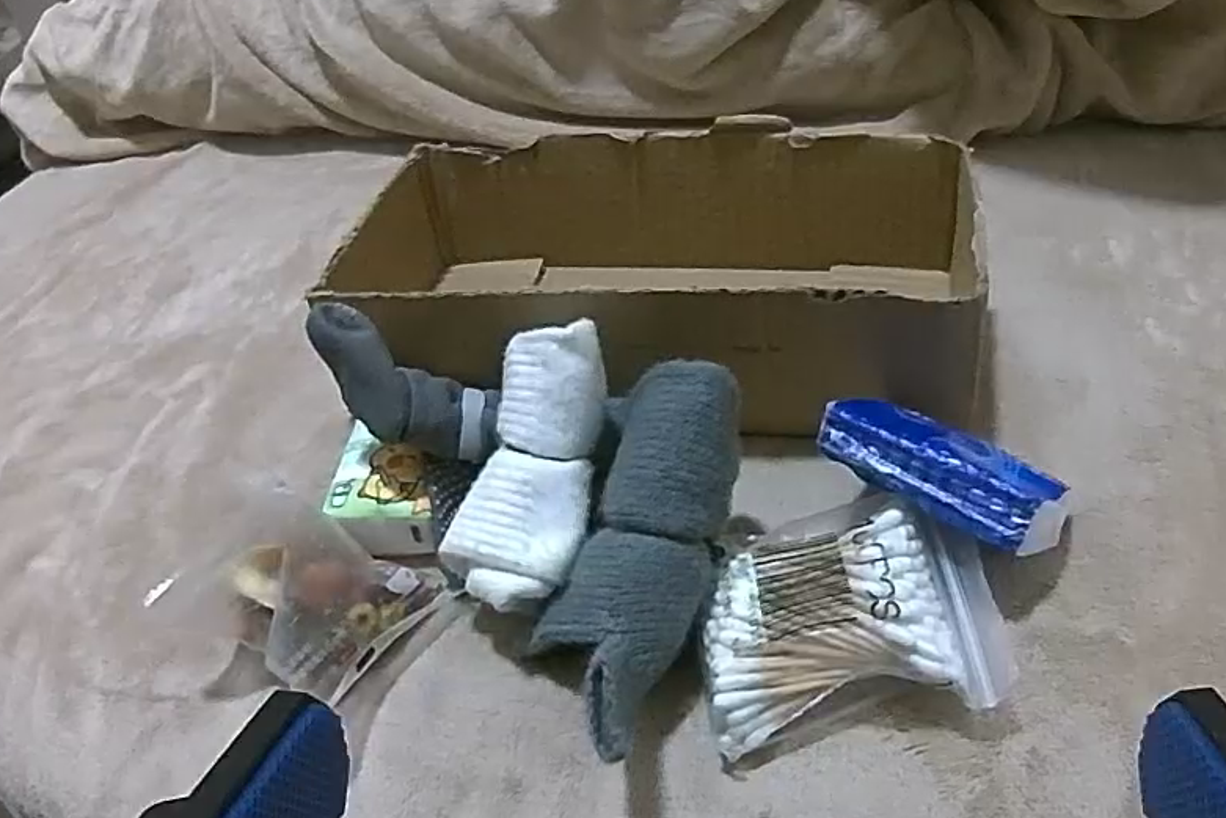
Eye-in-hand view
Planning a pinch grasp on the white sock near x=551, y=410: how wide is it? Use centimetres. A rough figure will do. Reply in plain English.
Width-wise, the white sock near x=551, y=410 comes in at 3 cm.

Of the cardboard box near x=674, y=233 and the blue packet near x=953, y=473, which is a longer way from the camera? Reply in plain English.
Seen from the camera, of the cardboard box near x=674, y=233 and the blue packet near x=953, y=473 the further one is the cardboard box.

